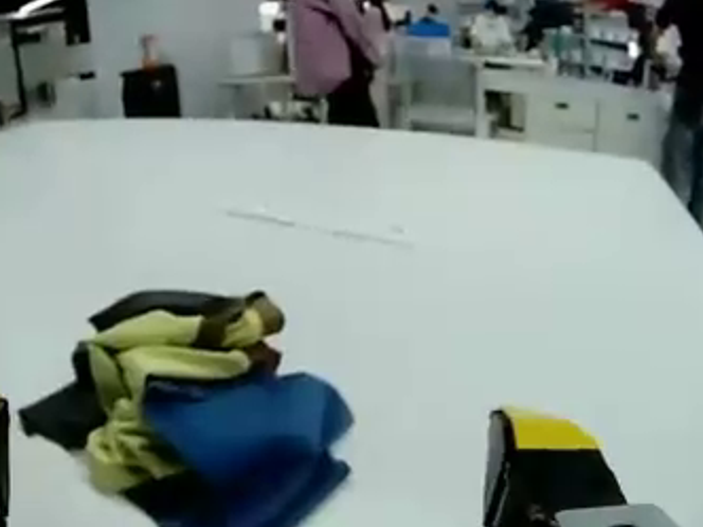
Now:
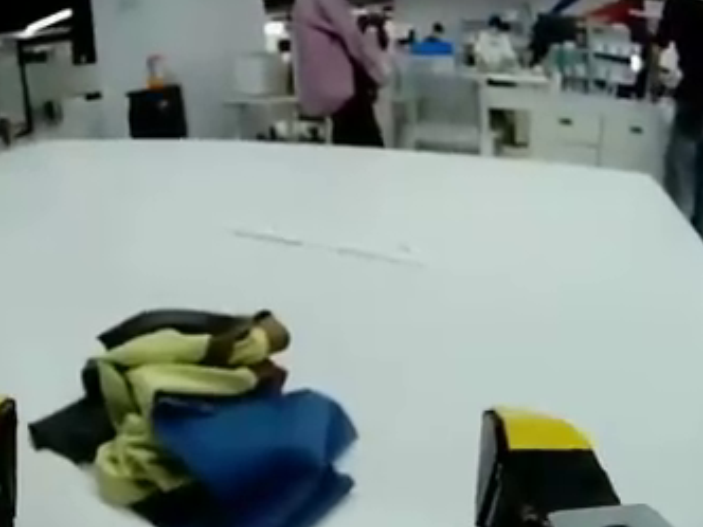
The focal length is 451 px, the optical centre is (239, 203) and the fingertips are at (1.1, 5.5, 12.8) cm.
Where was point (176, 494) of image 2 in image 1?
[169, 481]
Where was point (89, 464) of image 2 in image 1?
[81, 450]
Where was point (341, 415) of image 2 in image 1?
[337, 400]
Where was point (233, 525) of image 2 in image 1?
[228, 514]
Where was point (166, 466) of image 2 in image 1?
[158, 453]
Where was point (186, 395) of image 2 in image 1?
[178, 379]
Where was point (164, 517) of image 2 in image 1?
[157, 505]
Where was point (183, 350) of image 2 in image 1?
[174, 332]
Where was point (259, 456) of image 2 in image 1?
[254, 443]
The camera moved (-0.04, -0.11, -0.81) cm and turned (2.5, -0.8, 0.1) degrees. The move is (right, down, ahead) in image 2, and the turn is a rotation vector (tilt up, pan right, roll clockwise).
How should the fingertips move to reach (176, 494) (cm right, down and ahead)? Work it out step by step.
Same point in image 1: (169, 481)
Lens distortion: too large to triangulate
Depth by eye ≈ 22.8 cm
Right of the camera ≈ -3.8 cm
Down from the camera ≈ 17.5 cm
From the fingertips = (right, down, depth) − fingertips = (-3.8, 17.5, 22.8) − (1.1, 5.5, 12.8) = (-4.9, 12.0, 10.0) cm
Between the fingers? no
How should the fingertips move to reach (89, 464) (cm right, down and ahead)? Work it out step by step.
Same point in image 1: (81, 450)
Lens distortion: too large to triangulate
Depth by eye ≈ 26.5 cm
Right of the camera ≈ -10.5 cm
Down from the camera ≈ 18.4 cm
From the fingertips = (right, down, depth) − fingertips = (-10.5, 18.4, 26.5) − (1.1, 5.5, 12.8) = (-11.6, 12.9, 13.7) cm
Between the fingers? no
